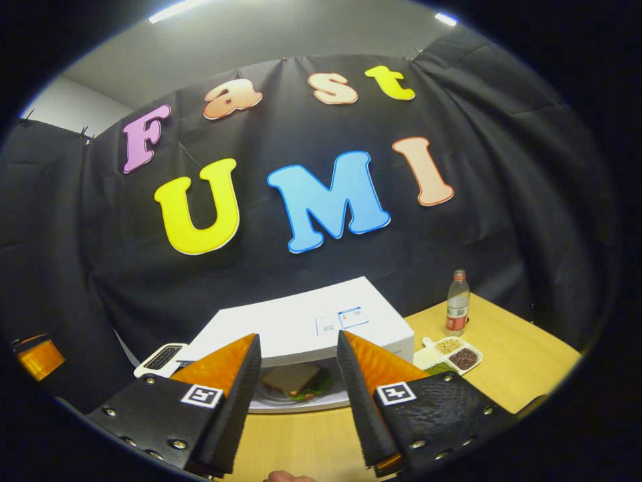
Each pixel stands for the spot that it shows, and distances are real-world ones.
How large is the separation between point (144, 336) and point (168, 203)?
23.48 inches

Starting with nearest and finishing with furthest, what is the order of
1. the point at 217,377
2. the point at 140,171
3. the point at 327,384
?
the point at 217,377, the point at 327,384, the point at 140,171

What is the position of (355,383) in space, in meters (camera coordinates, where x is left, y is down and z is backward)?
(-0.019, 0.078, -0.080)

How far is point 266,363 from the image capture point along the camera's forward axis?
0.273m

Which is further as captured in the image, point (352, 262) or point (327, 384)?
point (352, 262)

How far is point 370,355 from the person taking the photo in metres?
0.105

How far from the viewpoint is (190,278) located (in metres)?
0.591

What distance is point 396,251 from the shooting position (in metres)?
0.682

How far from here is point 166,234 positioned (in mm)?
566

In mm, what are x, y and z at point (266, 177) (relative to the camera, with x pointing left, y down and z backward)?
(166, -226, -627)

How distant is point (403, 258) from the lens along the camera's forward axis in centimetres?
68.4

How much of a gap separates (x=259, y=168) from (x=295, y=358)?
23.55 inches

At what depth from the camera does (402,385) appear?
0.068 m

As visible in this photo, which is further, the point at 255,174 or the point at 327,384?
the point at 255,174

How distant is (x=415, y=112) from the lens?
668mm

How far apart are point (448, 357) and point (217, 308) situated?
705mm

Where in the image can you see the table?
[509, 368]

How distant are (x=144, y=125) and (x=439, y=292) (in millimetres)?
1413

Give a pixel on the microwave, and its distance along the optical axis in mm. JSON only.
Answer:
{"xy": [301, 328], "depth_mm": 354}
